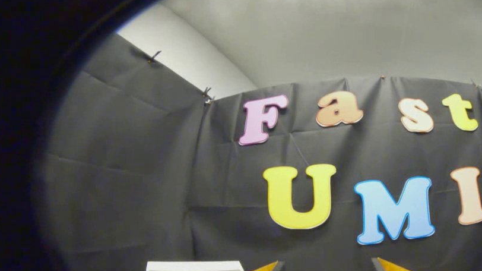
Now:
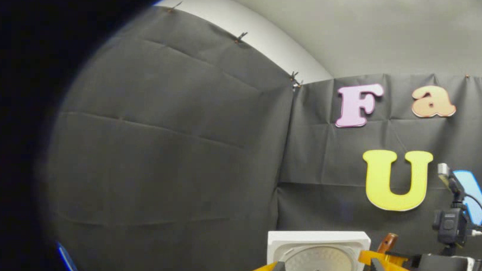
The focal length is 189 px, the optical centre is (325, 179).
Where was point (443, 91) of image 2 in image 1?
[351, 96]
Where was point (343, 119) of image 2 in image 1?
[246, 136]
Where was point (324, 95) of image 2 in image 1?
[231, 111]
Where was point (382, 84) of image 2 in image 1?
[288, 94]
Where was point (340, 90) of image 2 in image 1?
[246, 104]
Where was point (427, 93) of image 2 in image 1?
[333, 100]
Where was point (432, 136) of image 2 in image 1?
[337, 147]
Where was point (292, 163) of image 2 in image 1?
[199, 186]
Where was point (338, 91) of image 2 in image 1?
[243, 106]
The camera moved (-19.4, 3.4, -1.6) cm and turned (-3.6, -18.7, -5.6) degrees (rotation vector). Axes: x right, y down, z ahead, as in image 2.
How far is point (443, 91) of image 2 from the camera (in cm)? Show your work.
In image 1: (351, 96)
Lens distortion: too large to triangulate
Depth by eye ≈ 83.8 cm
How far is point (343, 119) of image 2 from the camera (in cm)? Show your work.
In image 1: (246, 136)
Lens distortion: too large to triangulate
Depth by eye ≈ 108.6 cm
